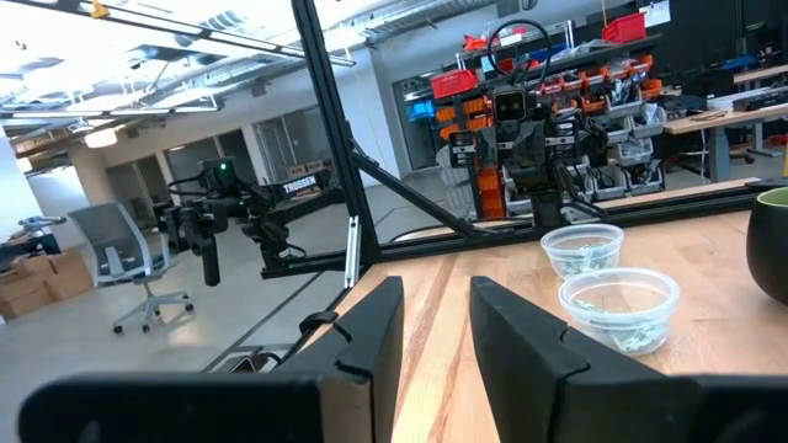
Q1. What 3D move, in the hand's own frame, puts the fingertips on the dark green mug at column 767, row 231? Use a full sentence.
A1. Move the gripper 33.5 cm right, 8.0 cm down and 24.7 cm forward.

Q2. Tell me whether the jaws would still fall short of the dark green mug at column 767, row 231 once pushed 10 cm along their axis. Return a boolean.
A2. true

